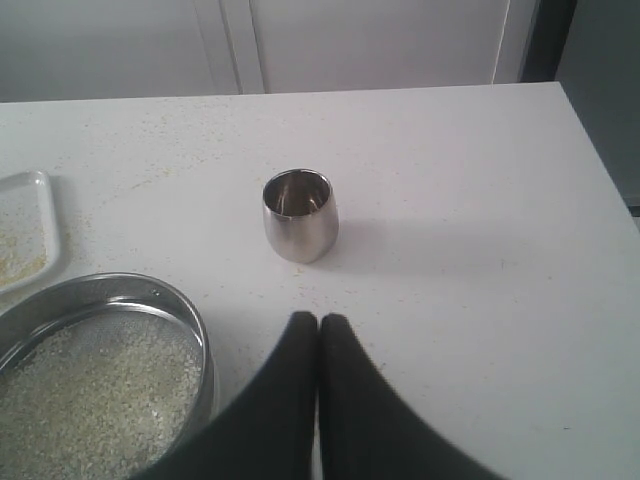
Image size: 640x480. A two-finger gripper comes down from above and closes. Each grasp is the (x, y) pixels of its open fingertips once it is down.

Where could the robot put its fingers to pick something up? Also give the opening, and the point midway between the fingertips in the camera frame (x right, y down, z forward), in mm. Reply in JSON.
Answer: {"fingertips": [[254, 222], [344, 207]], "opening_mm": 90, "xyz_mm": [-19, -5, 486]}

